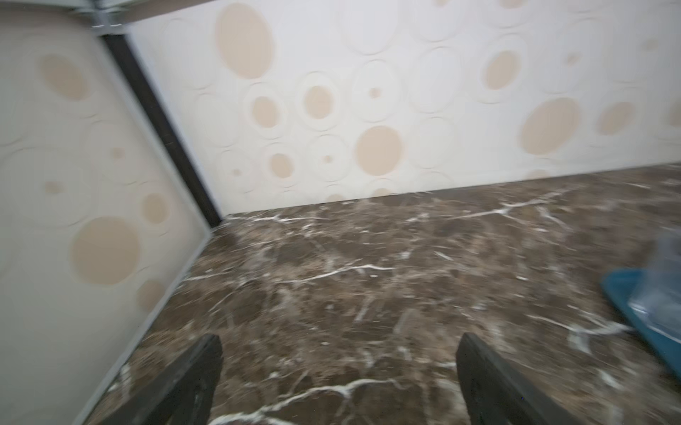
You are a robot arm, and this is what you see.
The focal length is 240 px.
Estimate how far from the lens the surface at <615, 164> is. In m, please.

0.498 m

Let me know the depth of the surface at <278, 346>. In m, please.

0.320 m

Depth estimate for the surface at <482, 156>, please. In m, please.

0.515 m

How do the surface at <314, 317> and the surface at <150, 298> compare, which is closer to the camera?

the surface at <314, 317>

Where along the depth axis is the surface at <338, 30>, counting from the camera? In m, please.

0.414 m

Give me the depth of the surface at <472, 142>. In m, please.

0.502 m

